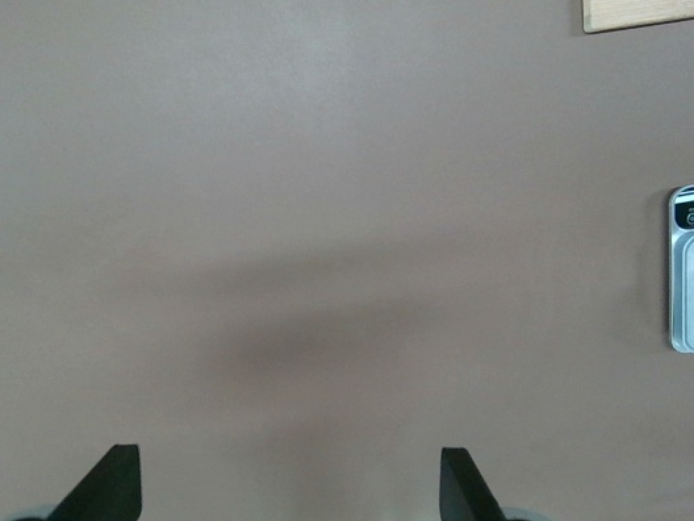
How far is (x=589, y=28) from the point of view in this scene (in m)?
0.551

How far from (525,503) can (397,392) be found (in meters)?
0.241

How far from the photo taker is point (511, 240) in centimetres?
59.6

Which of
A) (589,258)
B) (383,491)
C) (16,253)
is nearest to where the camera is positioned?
(16,253)

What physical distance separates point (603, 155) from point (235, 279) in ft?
1.439

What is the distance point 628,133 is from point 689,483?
1.553 feet

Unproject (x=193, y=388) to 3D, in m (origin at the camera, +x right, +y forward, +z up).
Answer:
(-0.185, 0.606, -0.155)

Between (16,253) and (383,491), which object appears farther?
(383,491)

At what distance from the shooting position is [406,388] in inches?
24.70

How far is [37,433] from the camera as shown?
1.980 ft

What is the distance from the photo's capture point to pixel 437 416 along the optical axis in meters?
0.639

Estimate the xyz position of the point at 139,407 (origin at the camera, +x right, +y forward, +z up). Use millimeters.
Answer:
(-252, 606, -179)

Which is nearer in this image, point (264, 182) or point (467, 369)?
point (264, 182)

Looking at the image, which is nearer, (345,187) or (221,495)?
(345,187)

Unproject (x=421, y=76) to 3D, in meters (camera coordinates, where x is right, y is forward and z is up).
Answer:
(0.079, 0.548, 0.196)

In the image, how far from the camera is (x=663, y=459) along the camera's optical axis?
2.225 ft

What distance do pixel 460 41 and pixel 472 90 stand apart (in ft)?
0.169

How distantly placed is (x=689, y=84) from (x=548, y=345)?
12.90 inches

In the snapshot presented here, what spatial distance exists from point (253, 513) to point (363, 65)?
0.564 m

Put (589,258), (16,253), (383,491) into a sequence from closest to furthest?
(16,253) → (589,258) → (383,491)

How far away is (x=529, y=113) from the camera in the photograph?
566 millimetres

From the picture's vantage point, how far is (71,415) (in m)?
0.602

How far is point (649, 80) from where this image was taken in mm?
568
